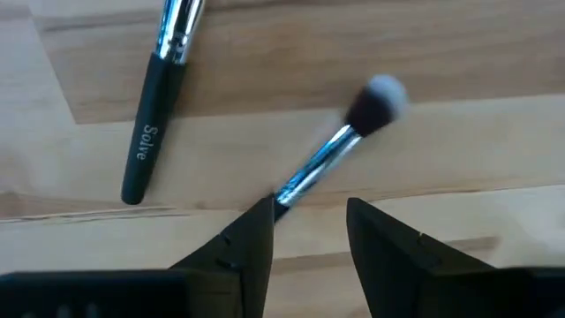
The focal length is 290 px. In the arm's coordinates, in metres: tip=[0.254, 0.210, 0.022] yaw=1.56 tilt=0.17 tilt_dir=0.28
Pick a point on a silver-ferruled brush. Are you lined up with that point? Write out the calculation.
Silver-ferruled brush: at (353, 124)
Where the gripper would land: (306, 163)
Error right in the picture ≈ 0.022 m
Error up in the picture ≈ 0.019 m
Picture right, in the arm's axes = (cos(yaw), sin(yaw)) = (cos(1.56), sin(1.56)) = (0.011, 1.000)
Picture up, in the arm's axes = (-sin(yaw), cos(yaw)) = (-1.000, 0.011)
Move = error right × picture right + error up × picture up = 0.022 × (0.011, 1.000) + 0.019 × (-1.000, 0.011) = (-0.019, 0.022) m
Goal = tip + move = (0.254, 0.210) + (-0.019, 0.022) = (0.235, 0.232) m
Length of the move = √((-0.019)² + 0.022²) = 0.029 m
Lined up (within 0.02 m)? 0.029 ≥ 0.02, so no
